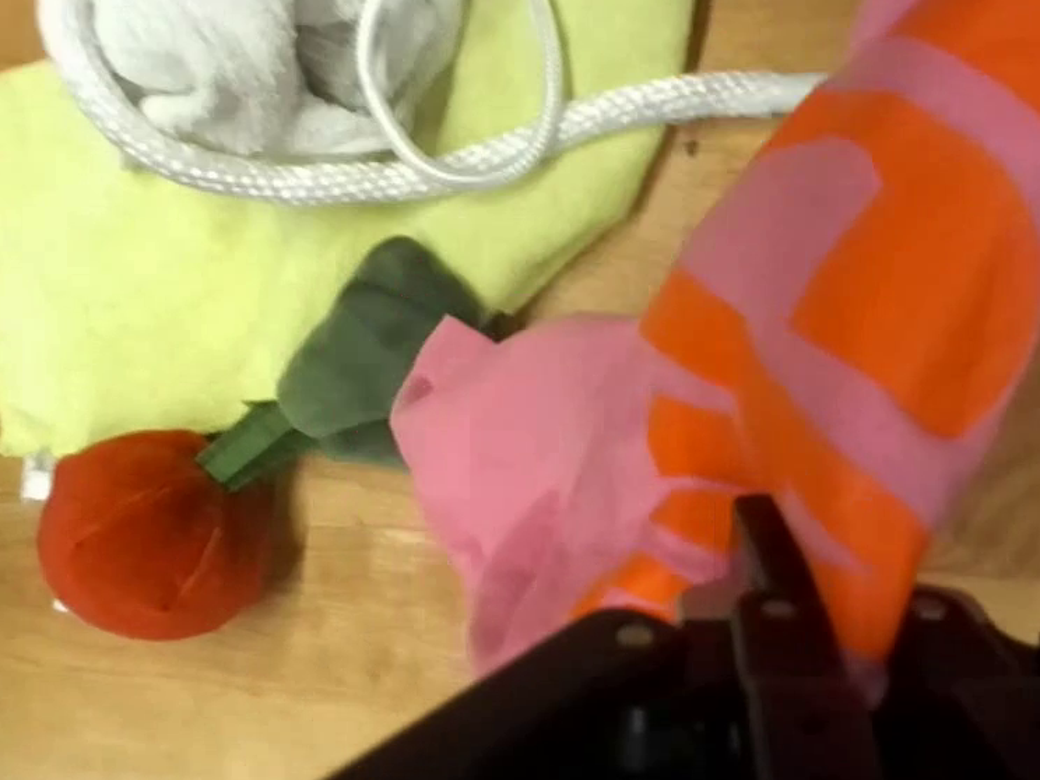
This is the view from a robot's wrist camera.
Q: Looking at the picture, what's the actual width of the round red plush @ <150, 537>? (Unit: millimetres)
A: About 101 mm.
